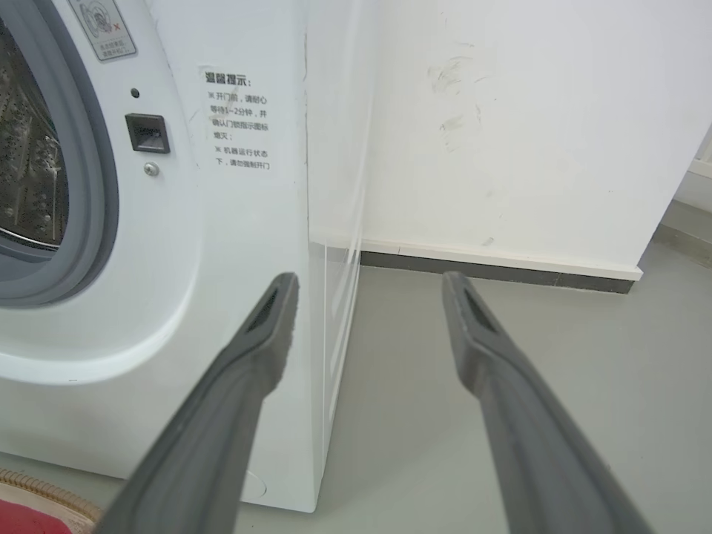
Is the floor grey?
Yes, the floor is grey.
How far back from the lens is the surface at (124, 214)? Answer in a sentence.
It's roughly 25.5 centimetres from the lens.
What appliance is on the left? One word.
Washer
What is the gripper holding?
Nothing
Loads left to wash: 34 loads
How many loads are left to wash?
34 loads
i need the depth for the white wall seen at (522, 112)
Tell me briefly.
70.3 centimetres or so.
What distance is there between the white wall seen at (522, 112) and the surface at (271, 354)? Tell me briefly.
approx 77.9 centimetres
